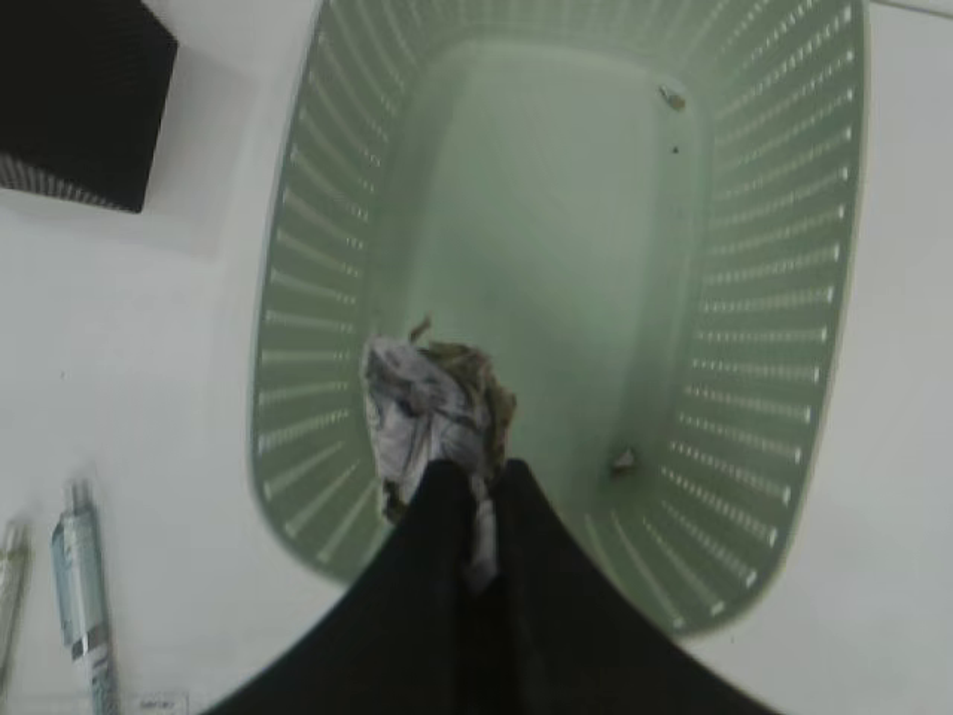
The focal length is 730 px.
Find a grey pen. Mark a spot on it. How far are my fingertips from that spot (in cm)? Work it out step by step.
Where the fingertips would meet: at (473, 483), depth ≈ 12.1 cm
Grey pen: at (78, 554), depth ≈ 27.5 cm
Forward = object depth - fingertip depth = 27.5 - 12.1 = 15.4 cm
Right of the fingertips ≈ -14.9 cm
Down from the fingertips ≈ 5.8 cm
Total distance = sqrt(forward^2 + right^2 + down^2) = sqrt(15.4^2 + (-14.9)^2 + 5.8^2) = 22.2 cm
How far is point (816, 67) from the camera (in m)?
0.226
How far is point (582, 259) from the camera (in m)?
0.291
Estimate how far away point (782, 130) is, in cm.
24.7
